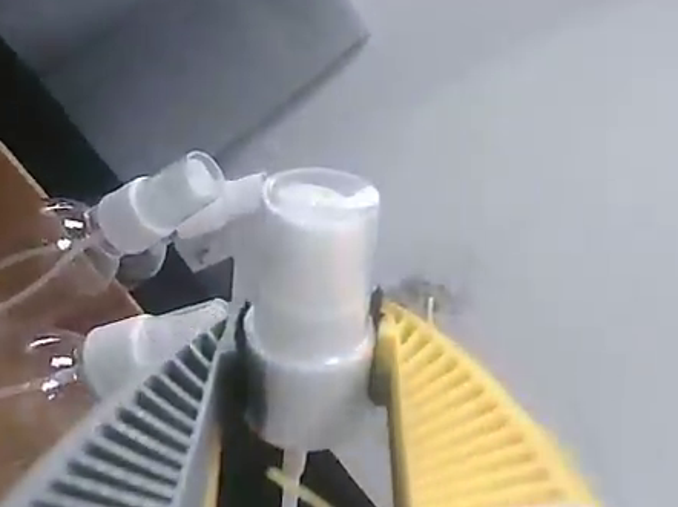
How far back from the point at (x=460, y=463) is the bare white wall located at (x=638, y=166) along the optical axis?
About 702 millimeters.
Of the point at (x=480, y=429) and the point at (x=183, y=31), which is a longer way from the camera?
The point at (x=183, y=31), I'd say.
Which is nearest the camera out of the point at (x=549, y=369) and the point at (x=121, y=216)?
The point at (x=121, y=216) is closer.
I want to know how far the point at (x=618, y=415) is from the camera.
Maybe 711 millimeters.
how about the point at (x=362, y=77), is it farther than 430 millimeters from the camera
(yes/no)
Yes
